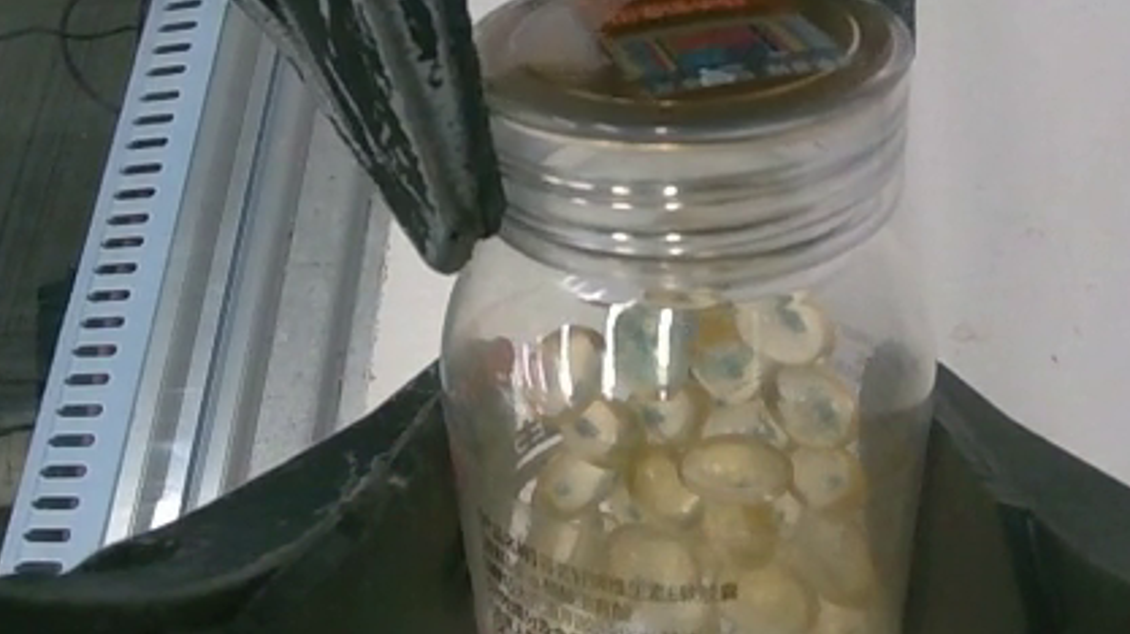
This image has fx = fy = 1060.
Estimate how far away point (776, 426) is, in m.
0.095
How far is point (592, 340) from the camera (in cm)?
9.3
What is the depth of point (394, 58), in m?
0.079
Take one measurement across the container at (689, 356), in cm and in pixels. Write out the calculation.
True span ≈ 4.8 cm
Edge pixels: (451, 422), (925, 422)
Span in the image = 925 − 451 = 474 px
